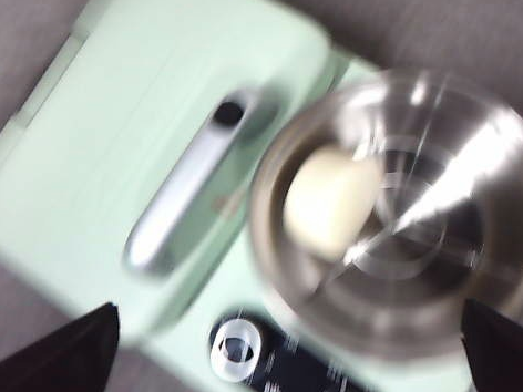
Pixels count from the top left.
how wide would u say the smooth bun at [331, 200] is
46 mm

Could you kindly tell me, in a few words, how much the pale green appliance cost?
Sorry, I can't tell from the photo.

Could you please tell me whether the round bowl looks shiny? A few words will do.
Yes, it looks shiny.

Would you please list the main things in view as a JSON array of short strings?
["shiny metal bowl", "pale rounded item", "pale green appliance", "silver handle", "round white knob", "black panel", "dark gripper fingers", "grey surface"]

